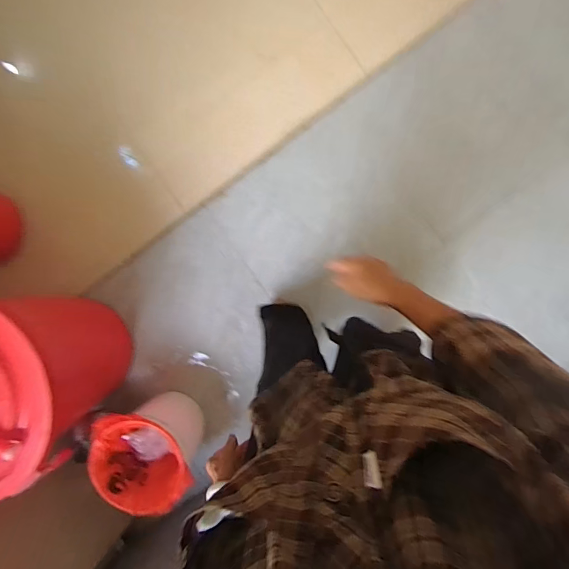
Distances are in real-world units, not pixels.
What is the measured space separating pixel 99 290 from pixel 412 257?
3.678 feet

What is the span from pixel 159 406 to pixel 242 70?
4.017 ft

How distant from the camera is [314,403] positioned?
0.438 meters

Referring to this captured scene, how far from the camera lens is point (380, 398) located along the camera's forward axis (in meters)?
0.323

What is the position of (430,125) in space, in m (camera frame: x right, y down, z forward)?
(0.477, -0.521, 1.226)

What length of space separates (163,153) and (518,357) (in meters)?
1.355

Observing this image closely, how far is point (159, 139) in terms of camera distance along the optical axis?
138.1cm

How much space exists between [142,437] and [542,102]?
1711 mm

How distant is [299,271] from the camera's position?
4.221 feet

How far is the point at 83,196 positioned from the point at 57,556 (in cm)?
133.4

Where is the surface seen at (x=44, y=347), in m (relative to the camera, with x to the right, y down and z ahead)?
(-0.666, 0.176, 1.038)

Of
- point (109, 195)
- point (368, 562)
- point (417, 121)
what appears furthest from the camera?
point (109, 195)

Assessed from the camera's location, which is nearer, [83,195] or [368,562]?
[368,562]

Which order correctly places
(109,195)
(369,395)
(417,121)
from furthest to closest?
(109,195) → (417,121) → (369,395)

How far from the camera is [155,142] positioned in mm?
1382

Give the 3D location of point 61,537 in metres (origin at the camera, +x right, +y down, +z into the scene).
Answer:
(-0.839, 0.954, 1.410)

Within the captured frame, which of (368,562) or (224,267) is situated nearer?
(368,562)

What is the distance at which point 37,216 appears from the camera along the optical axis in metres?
1.238

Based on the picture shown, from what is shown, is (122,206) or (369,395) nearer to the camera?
(369,395)

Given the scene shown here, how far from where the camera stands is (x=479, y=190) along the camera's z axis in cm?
120.9

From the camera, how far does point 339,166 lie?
48.83 inches

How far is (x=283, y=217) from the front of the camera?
129.2 centimetres

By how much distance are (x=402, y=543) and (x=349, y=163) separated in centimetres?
117.1
